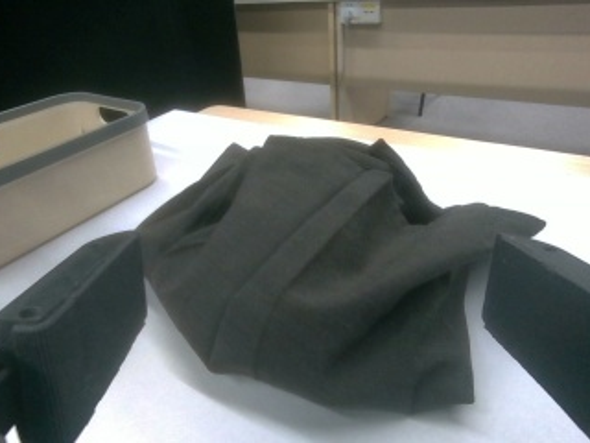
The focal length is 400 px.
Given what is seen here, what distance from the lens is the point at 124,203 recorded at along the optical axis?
1.481 ft

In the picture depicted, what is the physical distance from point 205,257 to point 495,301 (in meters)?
0.198

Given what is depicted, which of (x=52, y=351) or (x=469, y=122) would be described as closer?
(x=52, y=351)

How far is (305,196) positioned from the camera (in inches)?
11.12

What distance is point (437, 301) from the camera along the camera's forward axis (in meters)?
0.241

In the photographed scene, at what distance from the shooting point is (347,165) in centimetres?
30.7

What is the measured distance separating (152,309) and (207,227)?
7.8 centimetres

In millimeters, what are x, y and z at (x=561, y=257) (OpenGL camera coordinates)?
(52, -7, -80)

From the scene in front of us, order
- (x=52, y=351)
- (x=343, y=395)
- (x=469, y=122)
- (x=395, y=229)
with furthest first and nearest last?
(x=469, y=122)
(x=395, y=229)
(x=343, y=395)
(x=52, y=351)

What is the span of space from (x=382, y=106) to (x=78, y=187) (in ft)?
7.532

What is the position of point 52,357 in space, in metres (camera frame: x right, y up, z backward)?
(-0.037, -0.020, -0.058)

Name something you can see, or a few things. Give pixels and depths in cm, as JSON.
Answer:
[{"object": "garment", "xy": [319, 257], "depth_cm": 23.9}]

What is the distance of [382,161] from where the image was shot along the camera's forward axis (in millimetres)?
315

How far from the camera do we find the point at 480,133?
2.232 meters

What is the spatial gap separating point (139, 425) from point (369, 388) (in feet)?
0.444

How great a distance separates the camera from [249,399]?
23.9 cm

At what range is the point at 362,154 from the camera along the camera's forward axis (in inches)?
12.49

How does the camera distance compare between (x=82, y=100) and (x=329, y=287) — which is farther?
(x=82, y=100)
